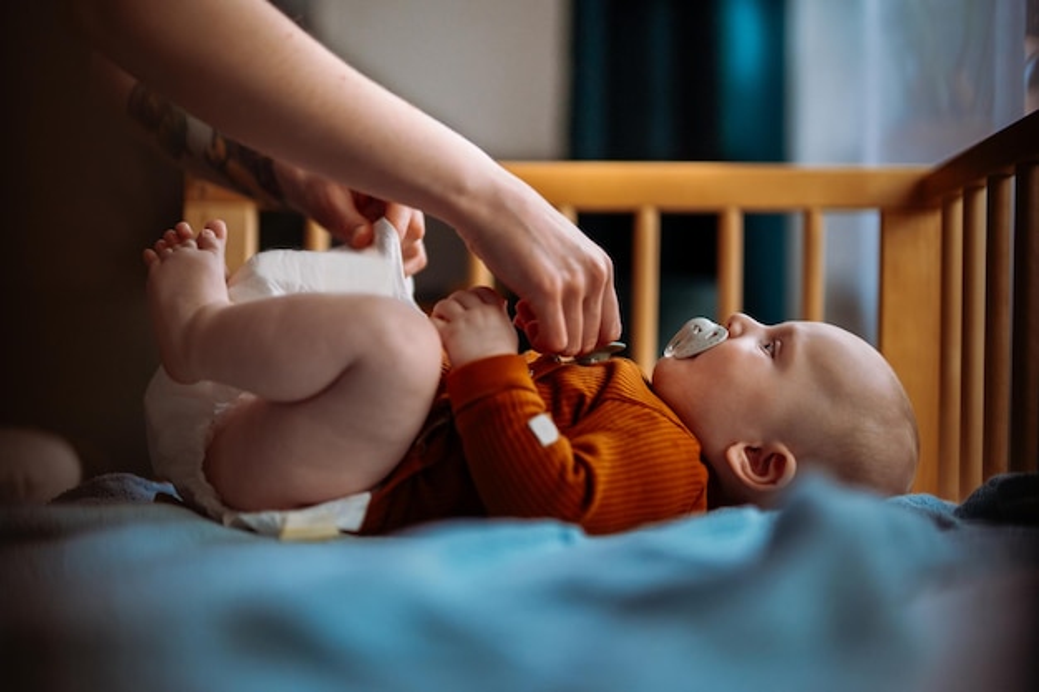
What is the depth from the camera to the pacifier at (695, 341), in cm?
68.7
